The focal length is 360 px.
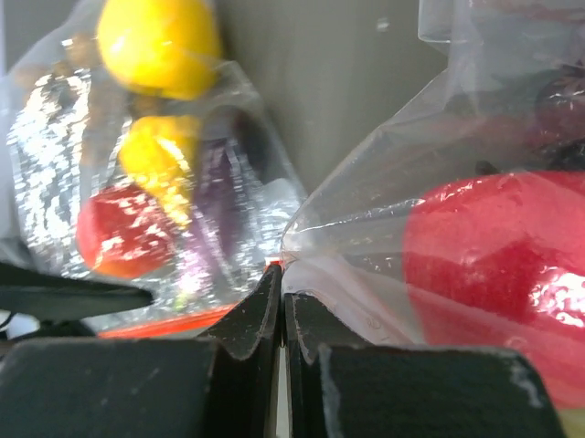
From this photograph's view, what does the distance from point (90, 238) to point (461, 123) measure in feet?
0.853

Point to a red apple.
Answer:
(494, 265)

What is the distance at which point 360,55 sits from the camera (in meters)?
0.208

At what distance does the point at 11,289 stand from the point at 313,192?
164mm

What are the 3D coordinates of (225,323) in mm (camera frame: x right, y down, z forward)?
(-16, 24, 85)

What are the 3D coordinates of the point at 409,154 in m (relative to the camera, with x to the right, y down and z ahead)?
(0.066, -0.038, 0.201)

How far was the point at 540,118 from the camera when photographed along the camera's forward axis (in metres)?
0.160

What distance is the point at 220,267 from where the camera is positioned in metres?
0.267

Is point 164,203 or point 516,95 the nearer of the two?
point 516,95

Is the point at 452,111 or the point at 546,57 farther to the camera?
the point at 452,111

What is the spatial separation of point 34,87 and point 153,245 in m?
0.149

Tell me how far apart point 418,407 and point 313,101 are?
219 mm

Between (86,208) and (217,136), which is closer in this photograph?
(217,136)

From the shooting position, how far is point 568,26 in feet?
0.494

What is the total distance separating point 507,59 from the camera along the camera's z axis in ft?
0.546

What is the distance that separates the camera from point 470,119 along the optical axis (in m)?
0.181

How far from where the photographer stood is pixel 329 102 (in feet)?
0.730

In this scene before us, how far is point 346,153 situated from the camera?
0.220 meters
